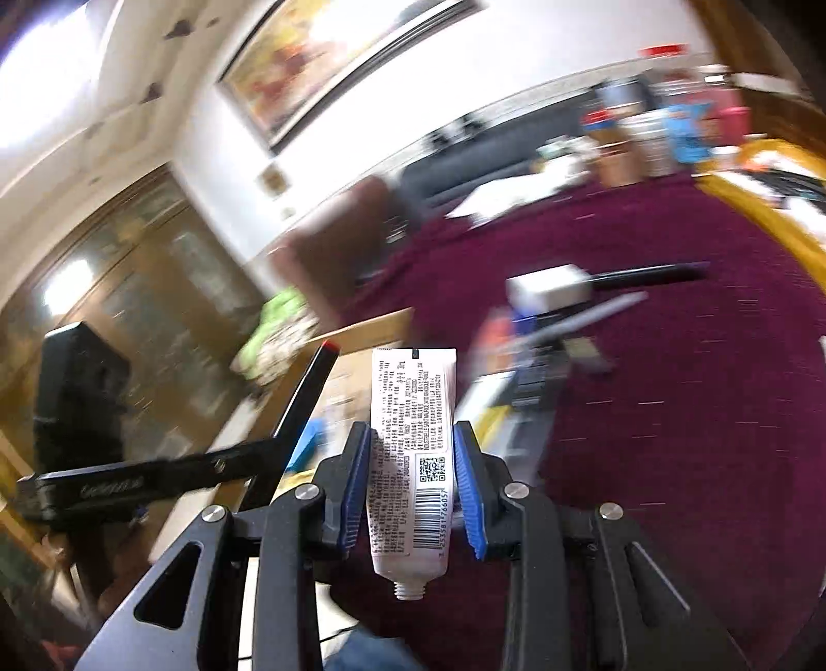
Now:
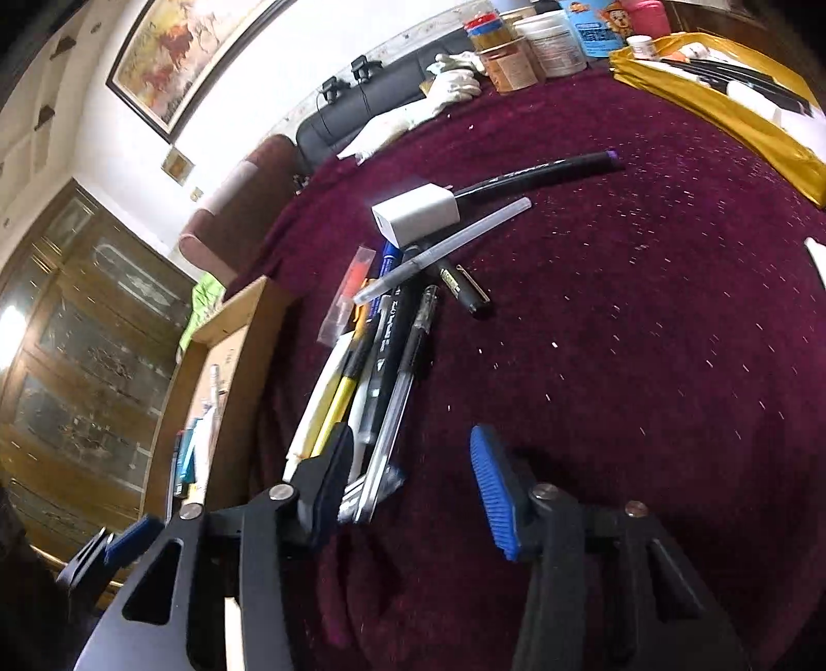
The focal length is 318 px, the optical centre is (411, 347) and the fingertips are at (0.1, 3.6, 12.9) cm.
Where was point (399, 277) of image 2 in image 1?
[540, 339]
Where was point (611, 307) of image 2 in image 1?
[693, 383]
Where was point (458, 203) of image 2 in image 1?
[591, 287]
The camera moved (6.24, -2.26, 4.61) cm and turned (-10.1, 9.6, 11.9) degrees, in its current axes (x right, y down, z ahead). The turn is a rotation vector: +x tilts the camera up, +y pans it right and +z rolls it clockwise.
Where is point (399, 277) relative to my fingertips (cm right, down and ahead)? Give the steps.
Match in image 1: (540, 339)
Lens distortion: too large to triangulate
Estimated depth ≈ 20.6 cm
Right of the camera = (x − centre x) × depth ÷ focal length = (399 − 411) × 20.6 ÷ 318 = -0.8 cm
Down from the camera = (y − centre y) × depth ÷ focal length = (277 − 347) × 20.6 ÷ 318 = -4.5 cm
Offset = (right, down, depth) − fingertips = (-0.8, -4.5, 20.6) − (0.1, 3.6, 12.9) = (-0.9, -8.1, 7.7) cm
Between the fingers? no
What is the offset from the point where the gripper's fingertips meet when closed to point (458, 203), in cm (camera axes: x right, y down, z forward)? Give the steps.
Match in image 1: (591, 287)
Lens distortion: too large to triangulate
Estimated depth ≈ 23.5 cm
Right of the camera ≈ 3.8 cm
Down from the camera ≈ -11.5 cm
Offset = (right, down, depth) − fingertips = (3.8, -11.5, 23.5) − (0.1, 3.6, 12.9) = (3.7, -15.1, 10.6) cm
Between the fingers? no
